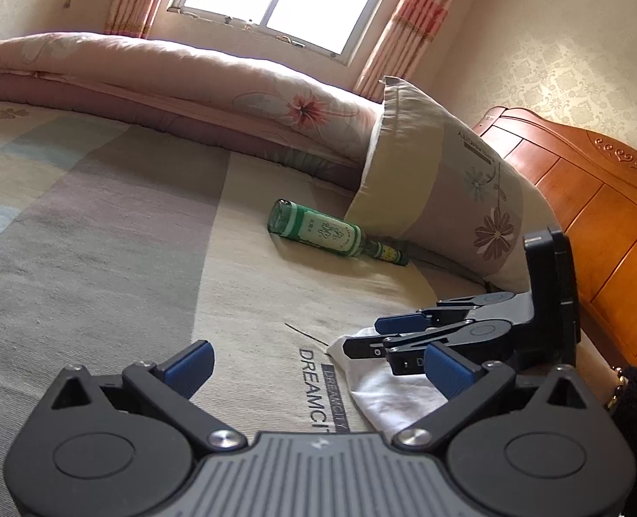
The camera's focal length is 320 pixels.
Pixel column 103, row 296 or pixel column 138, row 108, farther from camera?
pixel column 138, row 108
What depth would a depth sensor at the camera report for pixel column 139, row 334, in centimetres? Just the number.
22.2
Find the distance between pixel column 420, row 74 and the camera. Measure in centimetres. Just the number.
215.3
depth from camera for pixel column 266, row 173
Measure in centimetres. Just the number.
62.5
